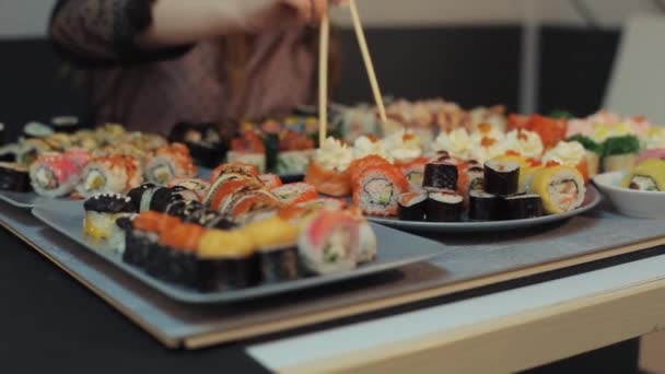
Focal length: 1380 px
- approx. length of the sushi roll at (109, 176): 6.0 centimeters
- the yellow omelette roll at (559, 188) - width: 4.7 centimeters
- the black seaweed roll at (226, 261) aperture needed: 4.1 centimeters
